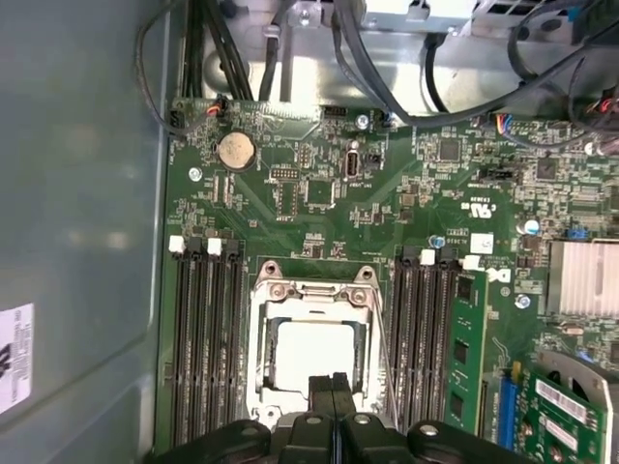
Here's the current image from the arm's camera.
the point at (x=299, y=270) depth estimate: 9 in.
the green circuit board at pixel (x=290, y=185)/the point at (x=198, y=449) closer to camera: The point at (x=198, y=449).
the thin silver windowed cpu cover at pixel (x=313, y=307) distance from lens: 8 in.
camera depth of the small flat square cpu at pixel (x=309, y=350): 8 in.
estimated depth of the point at (x=179, y=162): 9 in.
the point at (x=294, y=94) farther than the point at (x=83, y=206) by: 4 in.
3D dist the point at (x=488, y=240) to the green circuit board at pixel (x=290, y=185): 5 in.
